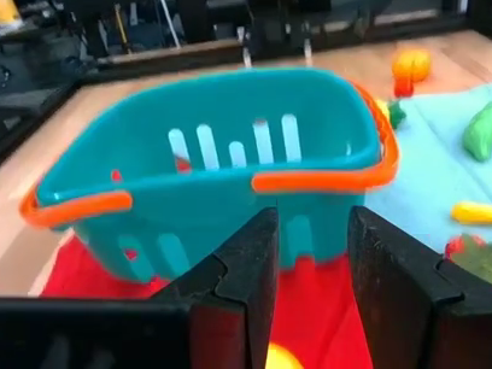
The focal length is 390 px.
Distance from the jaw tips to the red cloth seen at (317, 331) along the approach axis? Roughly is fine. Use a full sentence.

Moving straight along its axis, the tool tip reaches the level of the red cloth seen at (317, 331) after 8 cm.

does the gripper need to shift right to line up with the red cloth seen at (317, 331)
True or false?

True.

